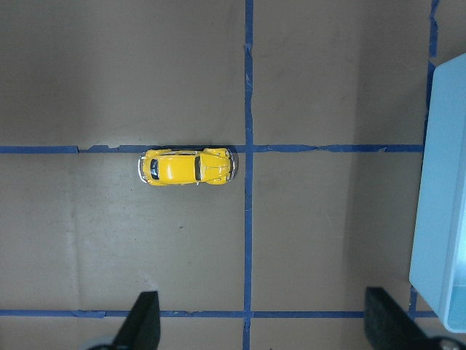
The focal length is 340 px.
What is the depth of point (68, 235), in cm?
47.4
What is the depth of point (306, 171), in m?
0.456
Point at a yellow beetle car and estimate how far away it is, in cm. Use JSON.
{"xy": [211, 165], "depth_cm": 42.7}
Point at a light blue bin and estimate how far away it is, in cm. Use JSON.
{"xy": [437, 275], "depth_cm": 39.6}
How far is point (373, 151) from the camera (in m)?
0.450
